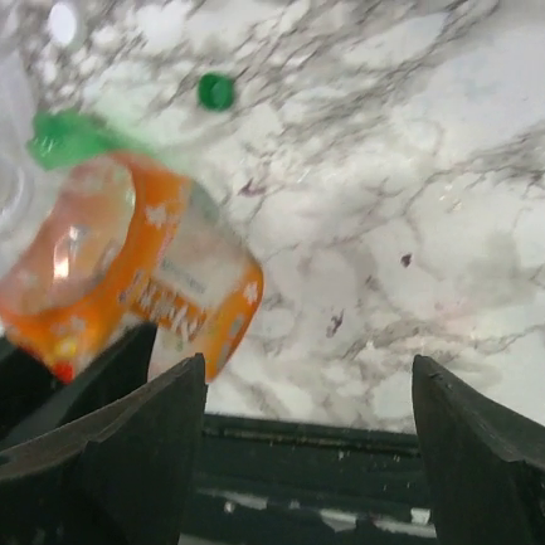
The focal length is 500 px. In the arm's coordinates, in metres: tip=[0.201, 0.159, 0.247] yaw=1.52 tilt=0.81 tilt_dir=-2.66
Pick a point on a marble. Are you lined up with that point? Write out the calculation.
Marble: at (477, 185)
Going straight down, the gripper lands at: (474, 274)
Offset right in the image ≈ 0.000 m
Offset up in the image ≈ 0.061 m
Image right, in the arm's axes = (cos(yaw), sin(yaw)) = (cos(1.52), sin(1.52)) = (0.051, 0.999)
Image up, in the arm's axes = (-sin(yaw), cos(yaw)) = (-0.999, 0.051)
Move = offset right × image right + offset up × image up = 0.000 × (0.051, 0.999) + 0.061 × (-0.999, 0.051) = (-0.061, 0.003) m
Goal = tip + move = (0.201, 0.159) + (-0.061, 0.003) = (0.140, 0.162) m
Distance to move = √((-0.061)² + 0.003²) = 0.061 m
Lined up (within 0.02 m)? 0.061 ≥ 0.02, so no
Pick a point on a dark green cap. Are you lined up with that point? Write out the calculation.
Dark green cap: at (217, 88)
Going straight down, the gripper lands at: (474, 274)
Offset right in the image ≈ -0.208 m
Offset up in the image ≈ 0.146 m
Image right, in the arm's axes = (cos(yaw), sin(yaw)) = (cos(1.52), sin(1.52)) = (0.051, 0.999)
Image up, in the arm's axes = (-sin(yaw), cos(yaw)) = (-0.999, 0.051)
Move = offset right × image right + offset up × image up = -0.208 × (0.051, 0.999) + 0.146 × (-0.999, 0.051) = (-0.156, -0.200) m
Goal = tip + move = (0.201, 0.159) + (-0.156, -0.200) = (0.045, -0.041) m
Distance to move = √((-0.156)² + (-0.200)²) = 0.254 m
Lined up (within 0.02 m)? 0.254 ≥ 0.02, so no
